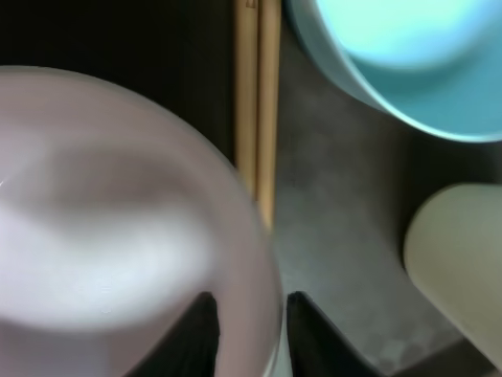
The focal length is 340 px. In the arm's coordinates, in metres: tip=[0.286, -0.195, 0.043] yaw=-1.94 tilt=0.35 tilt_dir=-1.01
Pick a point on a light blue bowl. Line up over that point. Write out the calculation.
Light blue bowl: at (486, 100)
Spot straight below the gripper: (228, 269)
Error right in the picture: about 0.089 m
Error up in the picture: about 0.061 m
Picture right, in the arm's axes = (cos(yaw), sin(yaw)) = (cos(-1.94), sin(-1.94)) = (-0.361, -0.933)
Picture up, in the arm's axes = (-sin(yaw), cos(yaw)) = (0.933, -0.361)
Move = error right * picture right + error up * picture up = 0.089 * (-0.361, -0.933) + 0.061 * (0.933, -0.361) = (0.025, -0.105) m
Goal = tip + move = (0.286, -0.195) + (0.025, -0.105) = (0.311, -0.300) m
Length of the move = sqrt(0.025^2 + (-0.105)^2) = 0.108 m
Lined up before moving (within 0.02 m)? 0.108 >= 0.02, so no
